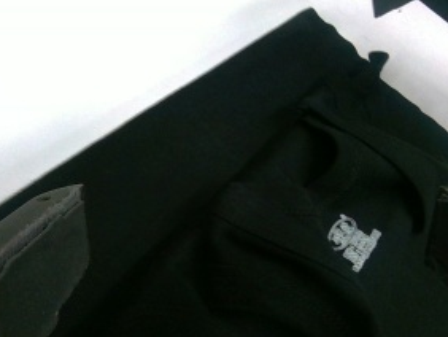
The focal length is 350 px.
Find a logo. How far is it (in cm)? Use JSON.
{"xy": [355, 242], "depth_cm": 20.1}
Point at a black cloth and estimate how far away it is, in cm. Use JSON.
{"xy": [193, 175], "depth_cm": 18.5}
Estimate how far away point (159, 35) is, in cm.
23.8
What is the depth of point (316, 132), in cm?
23.4
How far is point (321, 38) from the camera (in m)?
0.298
